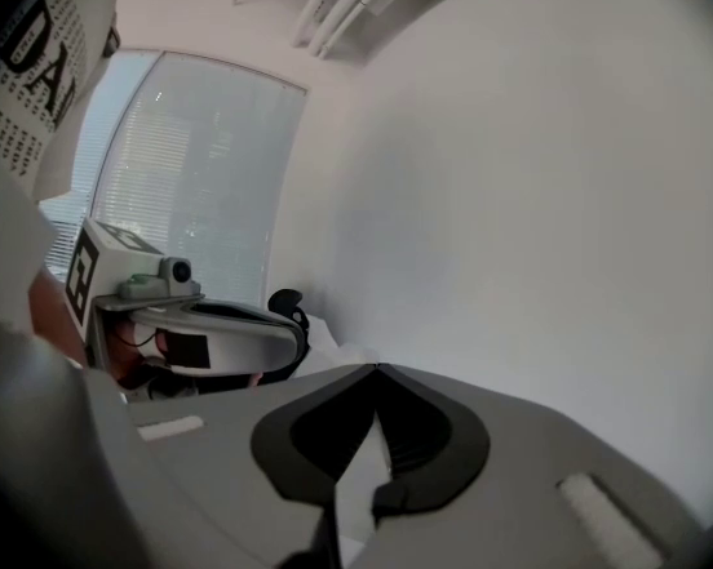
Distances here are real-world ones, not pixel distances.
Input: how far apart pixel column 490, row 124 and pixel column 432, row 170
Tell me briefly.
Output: Just about 8.1in.
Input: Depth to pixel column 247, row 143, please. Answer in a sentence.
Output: I'd say 36.0in.
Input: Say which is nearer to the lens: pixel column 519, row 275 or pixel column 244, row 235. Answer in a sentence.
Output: Pixel column 519, row 275 is nearer the lens.
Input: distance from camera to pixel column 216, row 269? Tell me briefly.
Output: 38.6in, roughly.
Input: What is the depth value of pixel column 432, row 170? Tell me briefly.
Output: Somewhere near 19.3in.
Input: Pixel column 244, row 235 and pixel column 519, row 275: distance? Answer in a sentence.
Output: The distance is about 48.5in.
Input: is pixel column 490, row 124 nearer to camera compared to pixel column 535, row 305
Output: no
